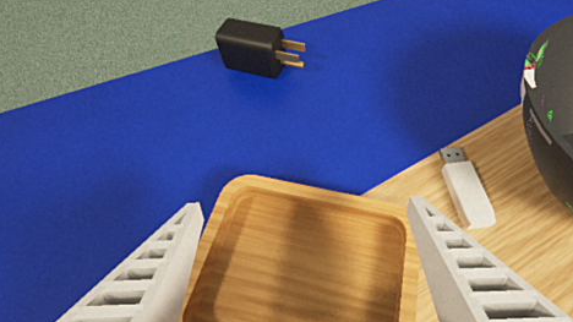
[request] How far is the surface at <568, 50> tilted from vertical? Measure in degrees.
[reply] 25
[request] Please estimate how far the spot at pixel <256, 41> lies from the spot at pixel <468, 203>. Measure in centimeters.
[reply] 16.8
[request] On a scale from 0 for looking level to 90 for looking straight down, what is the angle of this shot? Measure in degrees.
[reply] 58
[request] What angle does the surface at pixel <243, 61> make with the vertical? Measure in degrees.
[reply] 0
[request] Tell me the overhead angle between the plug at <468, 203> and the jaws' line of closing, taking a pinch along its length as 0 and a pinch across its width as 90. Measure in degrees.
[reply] 86
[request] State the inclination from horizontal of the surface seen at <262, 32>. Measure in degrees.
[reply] 0
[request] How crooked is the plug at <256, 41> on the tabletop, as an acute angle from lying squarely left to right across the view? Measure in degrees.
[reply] 22
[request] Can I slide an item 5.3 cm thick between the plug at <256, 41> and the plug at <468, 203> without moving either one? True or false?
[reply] True.
